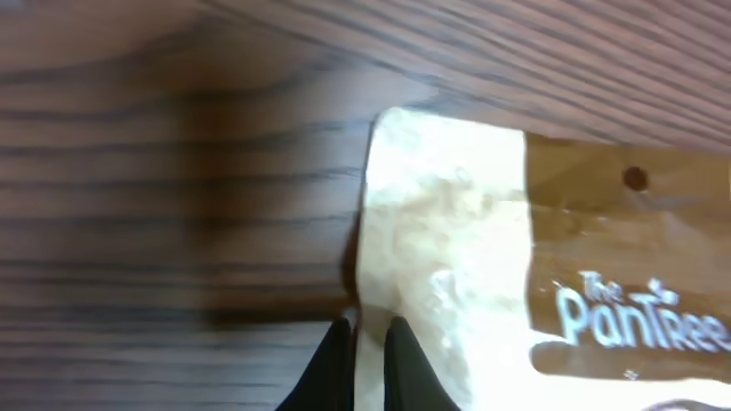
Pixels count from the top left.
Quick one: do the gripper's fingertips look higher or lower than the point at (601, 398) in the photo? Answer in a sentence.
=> In the photo, the gripper's fingertips appear higher than the point at (601, 398).
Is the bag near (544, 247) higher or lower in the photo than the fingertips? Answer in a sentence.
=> In the photo, the bag near (544, 247) appears higher than the fingertips.
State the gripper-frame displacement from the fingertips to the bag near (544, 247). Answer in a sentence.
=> Go 2.1 inches to the right, 0.5 inches up and 0.9 inches forward.
